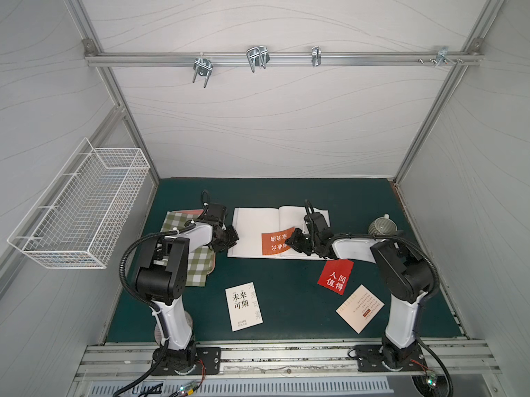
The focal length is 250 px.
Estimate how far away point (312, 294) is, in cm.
88.5
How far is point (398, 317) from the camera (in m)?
0.60
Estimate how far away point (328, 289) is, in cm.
89.9
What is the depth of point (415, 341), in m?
0.65
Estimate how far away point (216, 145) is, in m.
1.11
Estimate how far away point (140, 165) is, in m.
0.78
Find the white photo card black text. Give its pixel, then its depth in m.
(244, 312), 0.844 m
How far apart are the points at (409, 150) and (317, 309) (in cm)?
80.3
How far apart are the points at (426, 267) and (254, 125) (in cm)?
79.3
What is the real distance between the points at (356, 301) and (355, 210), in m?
0.40
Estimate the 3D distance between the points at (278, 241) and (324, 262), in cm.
19.5
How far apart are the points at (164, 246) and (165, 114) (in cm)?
64.7
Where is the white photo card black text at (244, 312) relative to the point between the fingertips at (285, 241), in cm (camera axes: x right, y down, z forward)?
-14.4, 21.6, -14.0
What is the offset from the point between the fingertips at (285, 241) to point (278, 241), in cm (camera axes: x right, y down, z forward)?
-2.7, 0.3, 2.2
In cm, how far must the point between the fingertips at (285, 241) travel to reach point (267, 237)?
7.8
